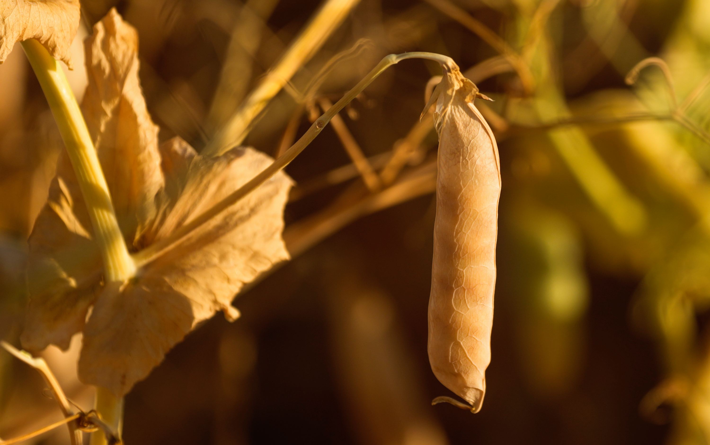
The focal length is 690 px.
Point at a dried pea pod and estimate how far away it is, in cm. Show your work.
Location: (464, 242)
Edge pixels: (459, 71), (461, 406)
Apparent size = √((461 - 459)² + (406 - 71)²) = 335 px
Actual size ≈ 5.9 cm
Depth = focal length · actual size / apparent size = 690 · 5.9 / 335 = 12.2 cm
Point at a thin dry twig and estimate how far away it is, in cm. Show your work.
Location: (280, 160)
Edge pixels: (138, 265), (419, 52)
Apparent size = √((419 - 138)² + (265 - 52)²) = 353 px
Actual size ≈ 6.5 cm
Depth = focal length · actual size / apparent size = 690 · 6.5 / 353 = 12.7 cm
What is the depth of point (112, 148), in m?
0.14
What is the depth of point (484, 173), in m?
0.12
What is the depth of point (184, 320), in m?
0.14
